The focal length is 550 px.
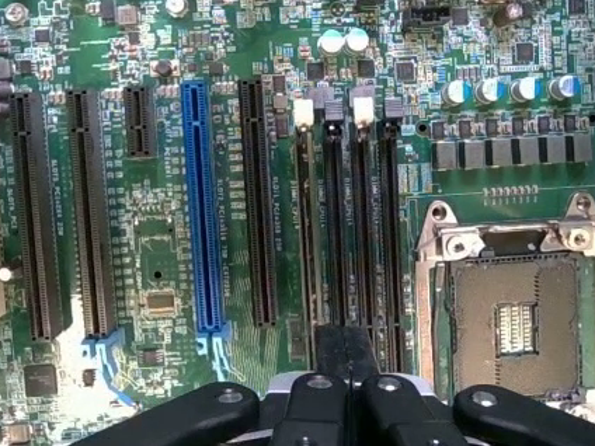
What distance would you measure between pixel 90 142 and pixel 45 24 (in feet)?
0.157

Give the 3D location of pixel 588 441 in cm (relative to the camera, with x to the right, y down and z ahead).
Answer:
(4.7, 3.5, 9.0)

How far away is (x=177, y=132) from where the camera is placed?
8.09 inches

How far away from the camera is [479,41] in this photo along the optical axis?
205 millimetres

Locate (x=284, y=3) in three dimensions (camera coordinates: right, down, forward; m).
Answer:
(-0.005, -0.082, 0.201)

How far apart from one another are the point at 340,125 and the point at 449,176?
0.048 metres

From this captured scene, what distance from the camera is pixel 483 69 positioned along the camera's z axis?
20.7 cm

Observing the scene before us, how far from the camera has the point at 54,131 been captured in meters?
0.203

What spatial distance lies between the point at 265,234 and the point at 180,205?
0.034m

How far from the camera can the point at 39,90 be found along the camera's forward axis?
201 mm

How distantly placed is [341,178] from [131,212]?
8.0 centimetres

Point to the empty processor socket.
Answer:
[518,321]

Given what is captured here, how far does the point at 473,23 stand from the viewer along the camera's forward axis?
0.204 metres

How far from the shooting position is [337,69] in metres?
0.205

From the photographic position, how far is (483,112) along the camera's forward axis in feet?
0.683
